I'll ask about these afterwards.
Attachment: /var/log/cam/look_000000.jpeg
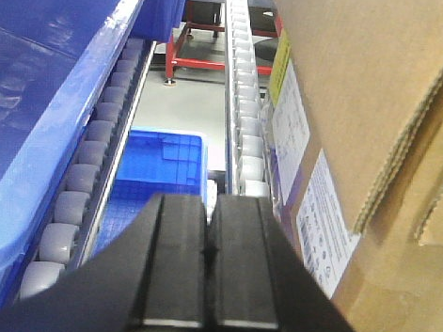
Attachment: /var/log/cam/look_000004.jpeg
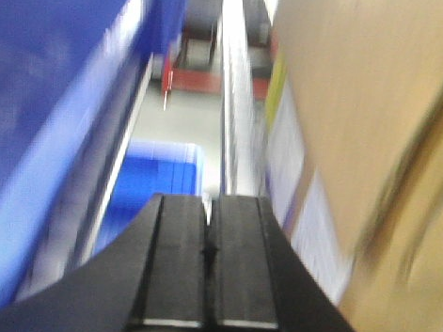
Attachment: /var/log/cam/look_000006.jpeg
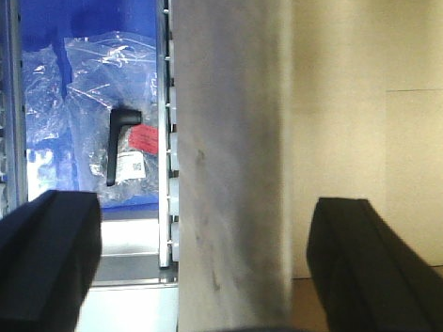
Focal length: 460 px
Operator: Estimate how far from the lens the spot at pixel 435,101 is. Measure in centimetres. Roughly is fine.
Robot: Estimated at 35cm.
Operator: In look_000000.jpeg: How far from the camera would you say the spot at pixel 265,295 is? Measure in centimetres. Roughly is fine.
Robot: 8cm.
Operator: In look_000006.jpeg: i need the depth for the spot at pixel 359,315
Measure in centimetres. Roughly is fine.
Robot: 9cm from the camera.
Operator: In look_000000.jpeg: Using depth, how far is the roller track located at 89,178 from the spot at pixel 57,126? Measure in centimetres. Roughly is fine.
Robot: They're about 19cm apart.
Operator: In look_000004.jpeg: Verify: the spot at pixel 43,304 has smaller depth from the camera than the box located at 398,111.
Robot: yes
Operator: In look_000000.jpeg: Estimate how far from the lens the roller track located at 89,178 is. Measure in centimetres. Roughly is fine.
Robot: 41cm.
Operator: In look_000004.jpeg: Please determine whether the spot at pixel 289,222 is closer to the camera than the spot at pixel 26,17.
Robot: yes
